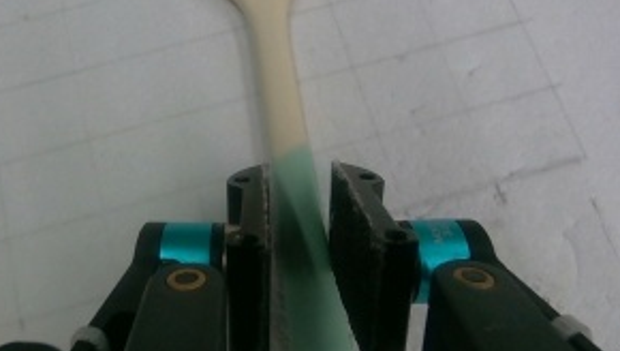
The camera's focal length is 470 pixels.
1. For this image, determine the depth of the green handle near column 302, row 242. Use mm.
97
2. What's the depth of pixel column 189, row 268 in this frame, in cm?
6.4
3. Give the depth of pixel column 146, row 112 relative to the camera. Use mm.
119
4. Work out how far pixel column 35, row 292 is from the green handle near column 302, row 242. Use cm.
6.7
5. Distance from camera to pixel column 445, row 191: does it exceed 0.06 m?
Yes
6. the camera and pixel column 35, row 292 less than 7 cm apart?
No
